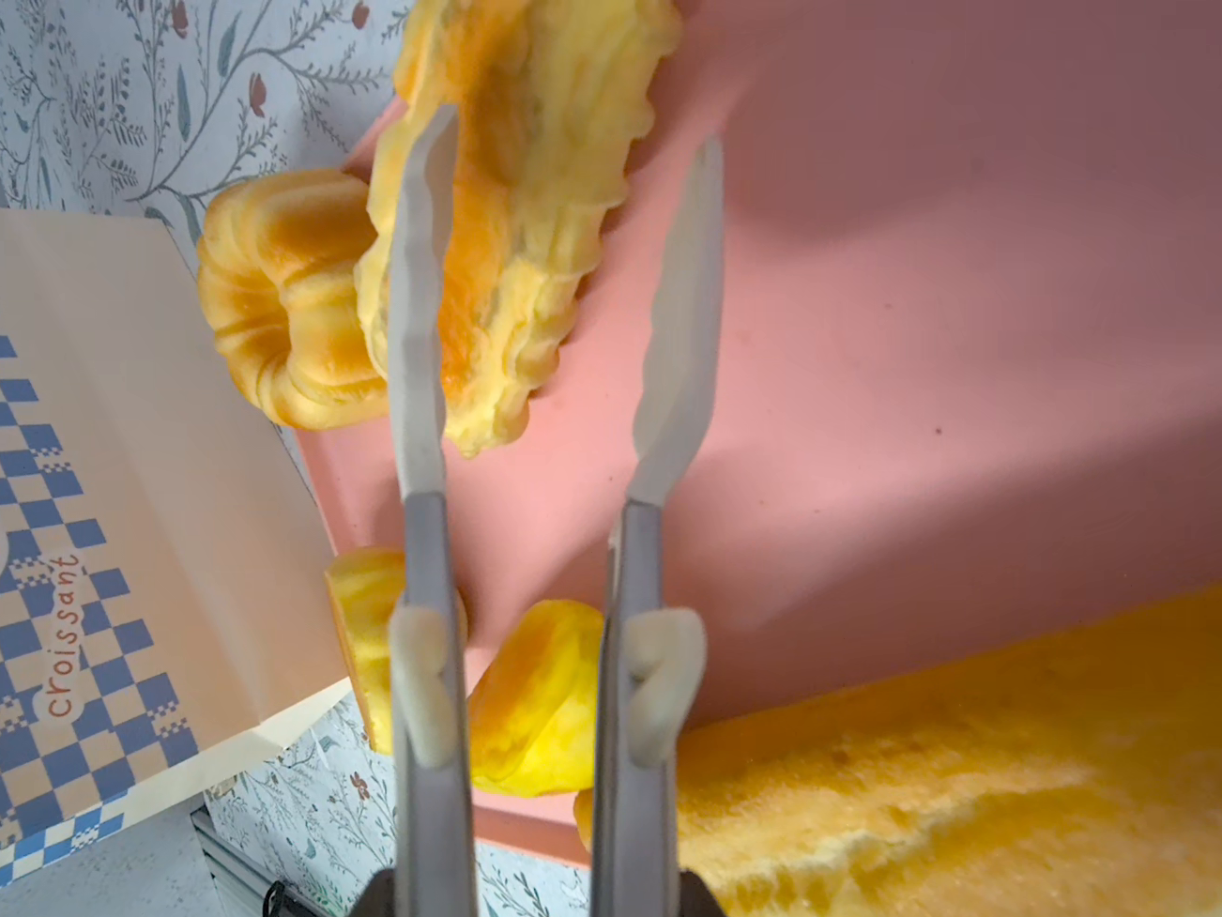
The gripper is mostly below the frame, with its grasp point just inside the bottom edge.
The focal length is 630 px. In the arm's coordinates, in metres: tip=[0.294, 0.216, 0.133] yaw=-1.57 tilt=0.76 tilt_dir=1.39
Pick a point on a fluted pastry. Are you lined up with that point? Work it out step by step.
Fluted pastry: pixel (523, 245)
Going straight down, the gripper lands at: (813, 633)
Gap right in the image ≈ -0.072 m
Gap up in the image ≈ 0.093 m
Image right, in the arm's axes = (cos(yaw), sin(yaw)) = (cos(-1.57), sin(-1.57)) = (0.001, -1.000)
Image up, in the arm's axes = (-sin(yaw), cos(yaw)) = (1.000, 0.001)
Move = gap right × image right + gap up × image up = -0.072 × (0.001, -1.000) + 0.093 × (1.000, 0.001) = (0.093, 0.072) m
Goal = tip + move = (0.294, 0.216) + (0.093, 0.072) = (0.387, 0.288) m
Length of the move = √(0.093² + 0.072²) = 0.118 m
Lined up (within 0.02 m)? 0.118 ≥ 0.02, so no
